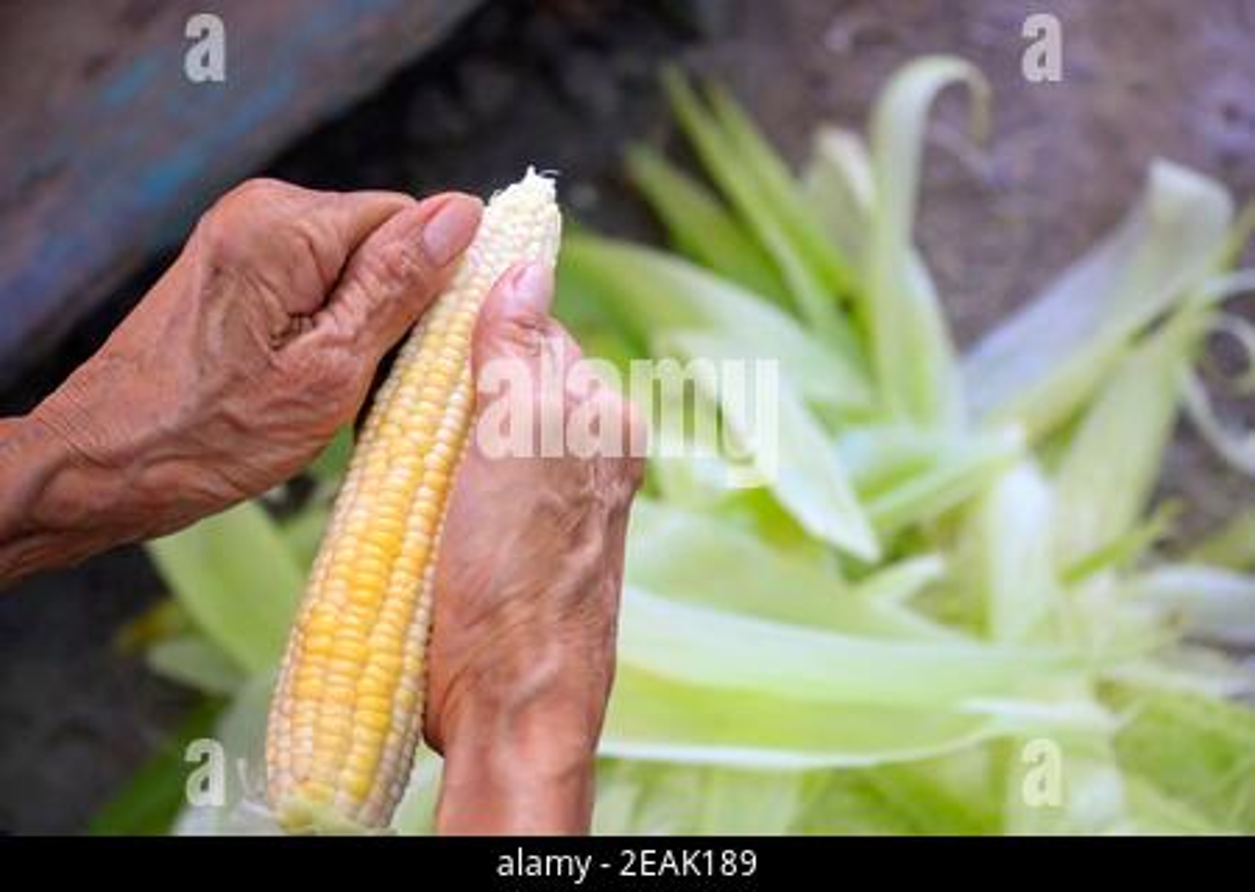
Give the true size of the corn cob at <389, 556> along its longest axis. Report lengths in centimeters. Answer in JSON.
=> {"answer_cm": 19.5}
What's the z-distance of the corn cob at <389, 556> from the camera, in centimeters? Answer in JSON.
=> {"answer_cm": 76.6}
